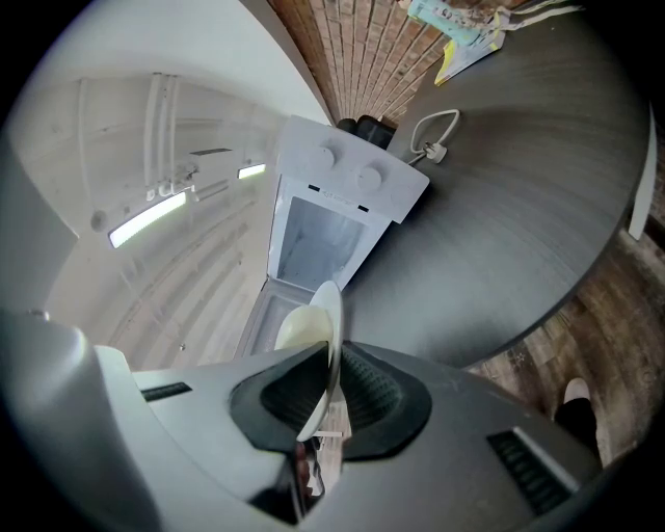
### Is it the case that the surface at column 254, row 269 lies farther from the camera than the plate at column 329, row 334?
Yes

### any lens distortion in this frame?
Yes, it's a strong fisheye view with curved lines and black corners.

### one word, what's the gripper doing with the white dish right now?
Holding

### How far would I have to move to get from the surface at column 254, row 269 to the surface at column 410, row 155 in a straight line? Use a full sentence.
Going straight from the surface at column 254, row 269 to the surface at column 410, row 155 covers 541.4 cm.

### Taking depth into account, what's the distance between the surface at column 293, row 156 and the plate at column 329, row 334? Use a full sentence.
A string stretched from the surface at column 293, row 156 to the plate at column 329, row 334 would measure 25.3 cm.

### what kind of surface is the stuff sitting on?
It's a dark grey-brown tabletop.

